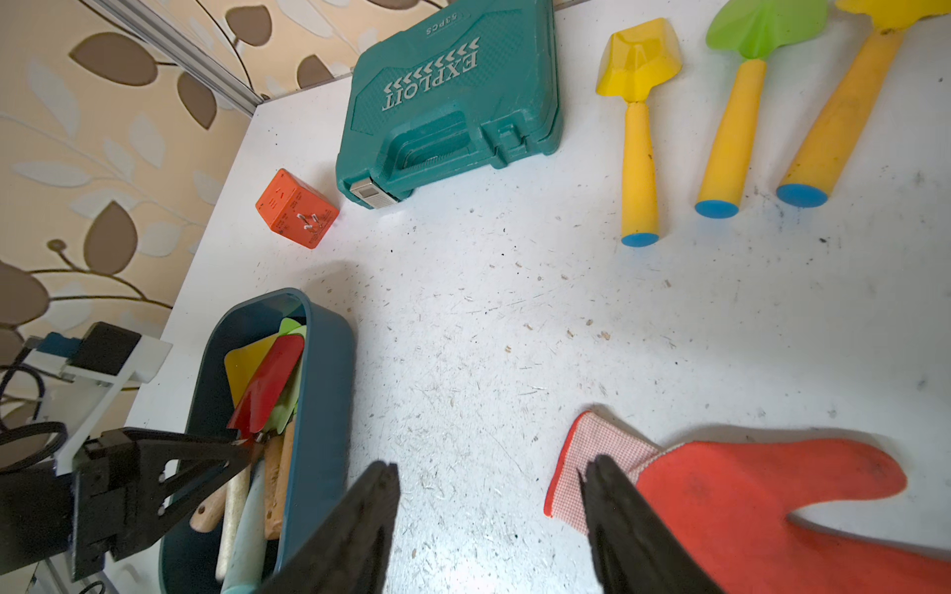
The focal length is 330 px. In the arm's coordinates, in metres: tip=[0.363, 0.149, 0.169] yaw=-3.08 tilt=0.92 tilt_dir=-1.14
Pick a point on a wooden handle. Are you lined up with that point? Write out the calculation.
Wooden handle: at (827, 147)
Spot straight below the gripper: (580, 452)
Offset right in the image ≈ 0.162 m
Offset up in the image ≈ 0.161 m
Image right, in the arm's axes = (cos(yaw), sin(yaw)) = (cos(-3.08), sin(-3.08)) = (-0.998, -0.062)
Image up, in the arm's axes = (-sin(yaw), cos(yaw)) = (0.062, -0.998)
Move = offset right * image right + offset up * image up = 0.162 * (-0.998, -0.062) + 0.161 * (0.062, -0.998) = (-0.152, -0.171) m
New position = tip + move = (0.363, 0.149) + (-0.152, -0.171) = (0.211, -0.022) m
Length of the move = sqrt((-0.152)^2 + (-0.171)^2) = 0.229 m
Lined up (within 0.02 m)? 0.229 >= 0.02, so no
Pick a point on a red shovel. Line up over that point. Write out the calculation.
Red shovel: at (269, 380)
Spot straight below the gripper: (580, 452)
Offset right in the image ≈ -0.289 m
Offset up in the image ≈ 0.052 m
Image right, in the arm's axes = (cos(yaw), sin(yaw)) = (cos(-3.08), sin(-3.08)) = (-0.998, -0.062)
Image up, in the arm's axes = (-sin(yaw), cos(yaw)) = (0.062, -0.998)
Move = offset right * image right + offset up * image up = -0.289 * (-0.998, -0.062) + 0.052 * (0.062, -0.998) = (0.292, -0.034) m
New position = tip + move = (0.363, 0.149) + (0.292, -0.034) = (0.655, 0.115) m
Length of the move = sqrt(0.292^2 + (-0.034)^2) = 0.294 m
Already lined up (within 0.02 m)? 0.294 >= 0.02, so no
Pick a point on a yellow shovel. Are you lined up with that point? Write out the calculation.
Yellow shovel: at (642, 54)
Spot straight below the gripper: (580, 452)
Offset right in the image ≈ 0.079 m
Offset up in the image ≈ 0.280 m
Image right, in the arm's axes = (cos(yaw), sin(yaw)) = (cos(-3.08), sin(-3.08)) = (-0.998, -0.062)
Image up, in the arm's axes = (-sin(yaw), cos(yaw)) = (0.062, -0.998)
Move = offset right * image right + offset up * image up = 0.079 * (-0.998, -0.062) + 0.280 * (0.062, -0.998) = (-0.061, -0.284) m
New position = tip + move = (0.363, 0.149) + (-0.061, -0.284) = (0.302, -0.135) m
Length of the move = sqrt((-0.061)^2 + (-0.284)^2) = 0.290 m
Lined up (within 0.02 m)? 0.290 >= 0.02, so no
